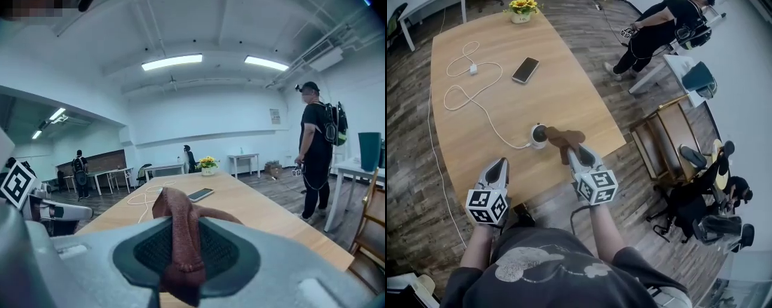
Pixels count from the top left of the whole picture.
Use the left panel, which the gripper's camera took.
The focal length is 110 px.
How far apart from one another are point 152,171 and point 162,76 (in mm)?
2965

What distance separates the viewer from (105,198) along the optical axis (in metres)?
2.394

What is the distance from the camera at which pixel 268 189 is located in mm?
1976

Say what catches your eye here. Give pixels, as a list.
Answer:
- cloth (180, 232)

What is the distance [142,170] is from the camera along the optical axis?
117.90 inches

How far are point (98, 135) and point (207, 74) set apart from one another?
4322mm

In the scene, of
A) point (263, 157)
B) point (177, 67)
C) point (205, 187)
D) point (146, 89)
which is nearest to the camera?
point (205, 187)

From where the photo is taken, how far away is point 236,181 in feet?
2.281

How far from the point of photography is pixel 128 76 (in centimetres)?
231.8

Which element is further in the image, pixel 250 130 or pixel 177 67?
pixel 250 130

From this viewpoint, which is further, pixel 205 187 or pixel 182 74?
pixel 182 74

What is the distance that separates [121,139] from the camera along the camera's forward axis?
3.025m

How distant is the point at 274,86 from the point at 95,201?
22.505 feet

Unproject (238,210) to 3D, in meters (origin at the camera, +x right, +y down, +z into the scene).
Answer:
(0.179, 0.211, 0.355)

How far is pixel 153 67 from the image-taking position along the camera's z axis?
1828 mm

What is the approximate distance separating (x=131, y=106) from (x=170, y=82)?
1.673 meters

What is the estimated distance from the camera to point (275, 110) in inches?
126.38

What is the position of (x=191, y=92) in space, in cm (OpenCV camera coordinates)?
(-1.3, -198.3, 318.8)
